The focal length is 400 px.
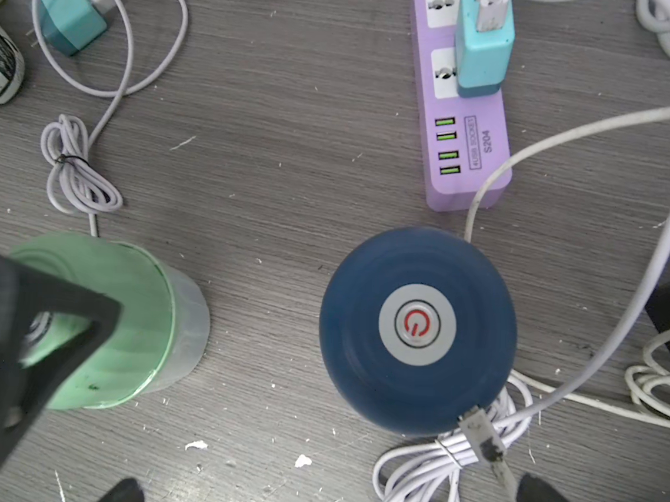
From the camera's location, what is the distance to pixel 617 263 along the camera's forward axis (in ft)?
0.816

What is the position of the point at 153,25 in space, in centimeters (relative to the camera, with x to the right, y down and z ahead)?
(-15.7, -18.2, 35.4)

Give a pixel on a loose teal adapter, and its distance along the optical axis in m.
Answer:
(70, 23), 0.326 m

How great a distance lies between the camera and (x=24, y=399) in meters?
0.143

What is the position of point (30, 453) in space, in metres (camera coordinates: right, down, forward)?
(-0.227, 0.141, 0.288)

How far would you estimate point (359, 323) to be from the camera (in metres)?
0.156

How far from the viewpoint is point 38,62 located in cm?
36.6

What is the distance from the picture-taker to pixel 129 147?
0.331 metres

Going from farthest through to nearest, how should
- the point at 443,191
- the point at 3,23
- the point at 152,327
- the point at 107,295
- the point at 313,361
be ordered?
the point at 3,23, the point at 313,361, the point at 443,191, the point at 152,327, the point at 107,295

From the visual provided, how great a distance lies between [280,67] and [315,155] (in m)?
0.078

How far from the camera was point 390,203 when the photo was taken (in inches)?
11.15

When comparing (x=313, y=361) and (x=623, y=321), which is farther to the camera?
(x=313, y=361)

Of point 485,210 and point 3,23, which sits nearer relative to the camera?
point 485,210

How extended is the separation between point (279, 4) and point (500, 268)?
0.264 metres

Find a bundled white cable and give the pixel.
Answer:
[441,484]

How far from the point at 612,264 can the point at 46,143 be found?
1.444 ft

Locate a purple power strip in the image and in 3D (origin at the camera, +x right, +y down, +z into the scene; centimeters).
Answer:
(465, 129), at (8.2, -7.2, 25.4)

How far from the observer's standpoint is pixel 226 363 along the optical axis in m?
0.278

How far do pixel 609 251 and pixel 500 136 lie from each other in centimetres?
9.9

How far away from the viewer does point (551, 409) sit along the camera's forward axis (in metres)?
0.236
